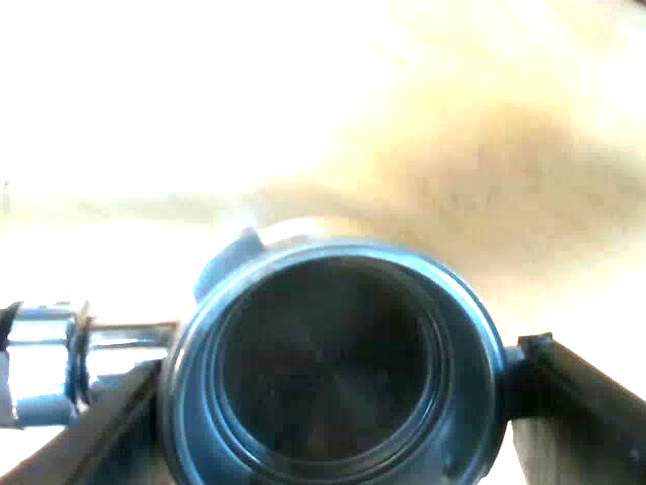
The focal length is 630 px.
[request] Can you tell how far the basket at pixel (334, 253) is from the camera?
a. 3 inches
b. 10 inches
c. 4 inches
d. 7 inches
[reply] c. 4 inches
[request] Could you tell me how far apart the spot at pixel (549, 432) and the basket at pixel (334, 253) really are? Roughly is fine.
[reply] 2 inches.
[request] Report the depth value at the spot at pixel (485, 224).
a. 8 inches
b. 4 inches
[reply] a. 8 inches
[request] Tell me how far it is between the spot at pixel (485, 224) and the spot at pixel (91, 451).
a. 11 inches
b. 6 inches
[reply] b. 6 inches
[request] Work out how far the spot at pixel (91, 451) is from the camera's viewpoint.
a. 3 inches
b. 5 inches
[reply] a. 3 inches
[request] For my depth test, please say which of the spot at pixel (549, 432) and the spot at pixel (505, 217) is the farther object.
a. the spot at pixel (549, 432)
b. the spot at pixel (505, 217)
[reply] b. the spot at pixel (505, 217)
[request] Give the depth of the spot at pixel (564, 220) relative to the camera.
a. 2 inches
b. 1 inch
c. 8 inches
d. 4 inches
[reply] c. 8 inches
